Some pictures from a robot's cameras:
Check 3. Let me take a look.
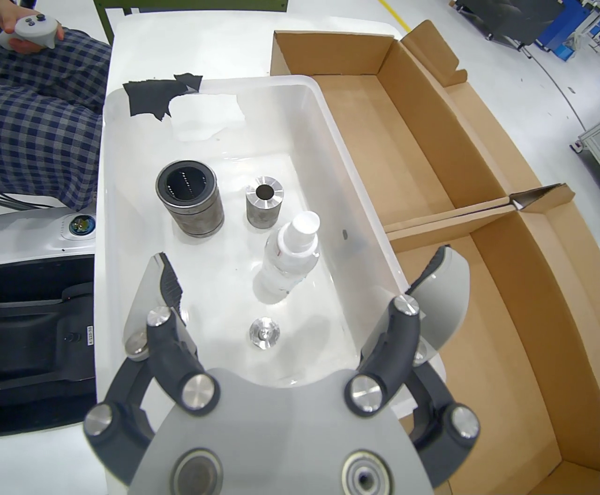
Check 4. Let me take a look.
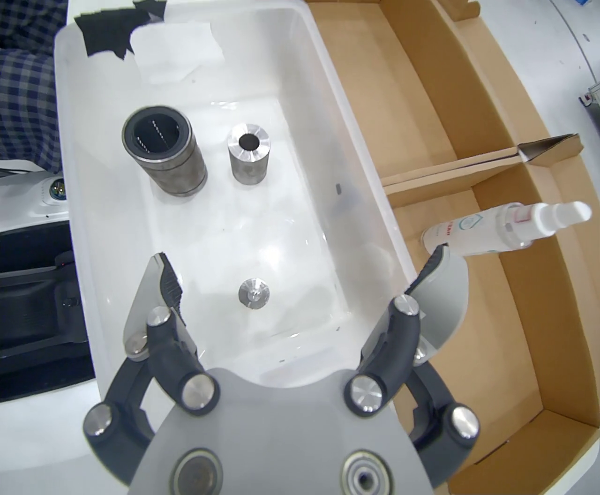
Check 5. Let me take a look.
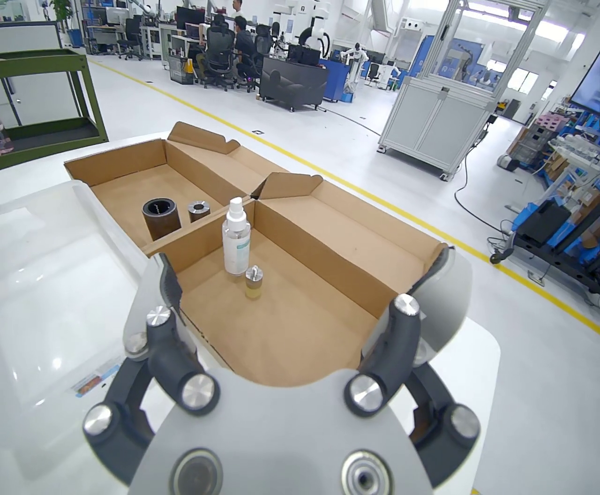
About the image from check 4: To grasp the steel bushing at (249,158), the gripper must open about 0.034 meters.
